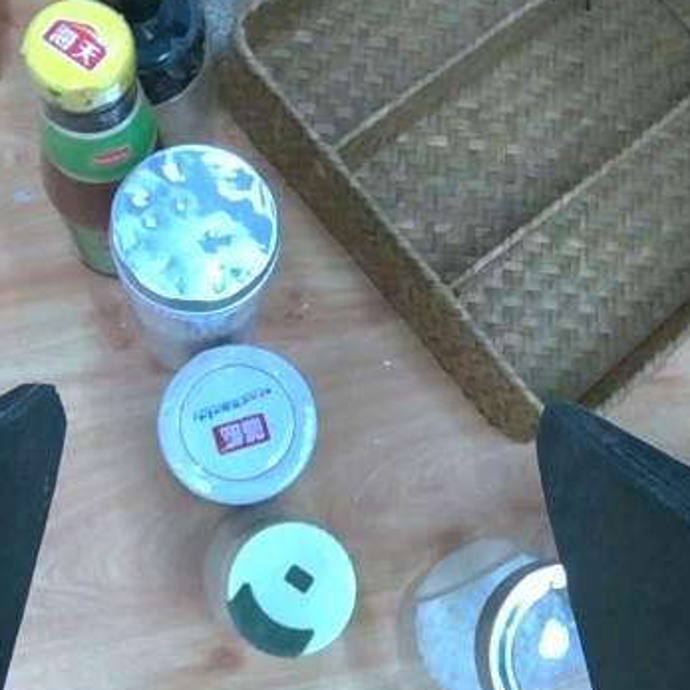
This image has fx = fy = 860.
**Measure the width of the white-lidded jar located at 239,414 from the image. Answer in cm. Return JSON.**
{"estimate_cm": 6.1}

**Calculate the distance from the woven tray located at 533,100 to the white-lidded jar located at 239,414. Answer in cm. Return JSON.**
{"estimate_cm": 26.8}

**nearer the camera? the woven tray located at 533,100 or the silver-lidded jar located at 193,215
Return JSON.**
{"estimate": "silver-lidded jar"}

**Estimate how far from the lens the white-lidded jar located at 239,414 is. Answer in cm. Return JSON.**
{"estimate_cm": 32.9}

